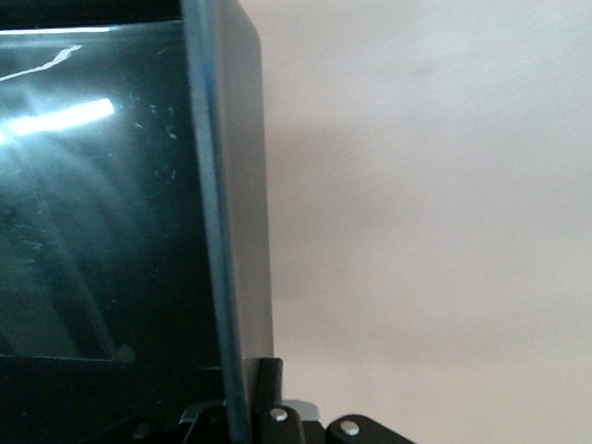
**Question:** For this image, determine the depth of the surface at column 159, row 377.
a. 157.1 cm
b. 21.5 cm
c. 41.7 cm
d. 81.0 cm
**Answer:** b

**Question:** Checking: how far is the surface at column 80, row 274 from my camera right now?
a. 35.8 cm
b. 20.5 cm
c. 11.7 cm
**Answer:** b

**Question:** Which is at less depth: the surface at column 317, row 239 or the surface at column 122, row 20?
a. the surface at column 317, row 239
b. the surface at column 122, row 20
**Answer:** b

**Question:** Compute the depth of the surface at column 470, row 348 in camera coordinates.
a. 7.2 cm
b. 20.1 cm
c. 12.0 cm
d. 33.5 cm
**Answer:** d

